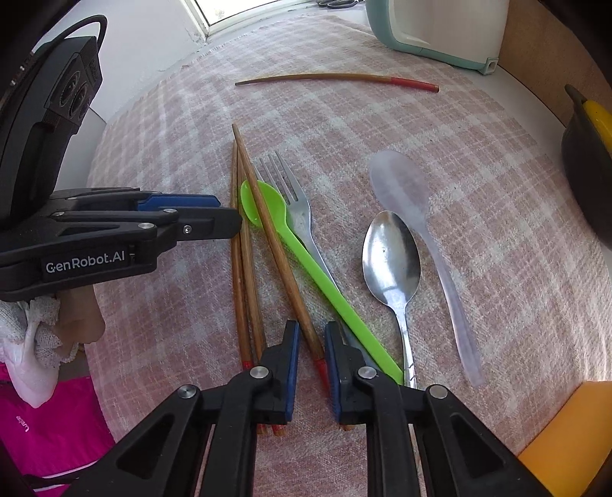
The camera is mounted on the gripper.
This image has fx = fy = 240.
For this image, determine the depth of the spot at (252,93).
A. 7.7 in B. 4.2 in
A
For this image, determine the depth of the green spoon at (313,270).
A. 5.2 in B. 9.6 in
A
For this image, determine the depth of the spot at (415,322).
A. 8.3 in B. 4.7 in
B
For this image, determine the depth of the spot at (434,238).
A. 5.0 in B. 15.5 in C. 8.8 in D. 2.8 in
A
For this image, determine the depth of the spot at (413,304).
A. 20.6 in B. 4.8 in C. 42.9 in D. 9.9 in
B
